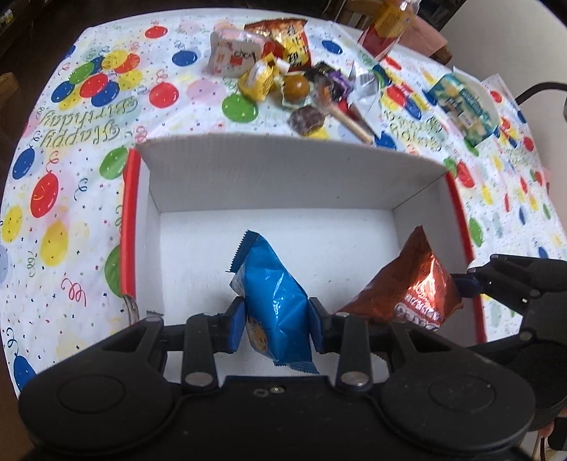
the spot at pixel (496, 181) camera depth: 17 in
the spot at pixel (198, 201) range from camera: 9 in
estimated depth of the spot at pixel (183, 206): 9 in
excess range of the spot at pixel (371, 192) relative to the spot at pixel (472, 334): 3 in
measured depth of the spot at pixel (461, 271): 8 in
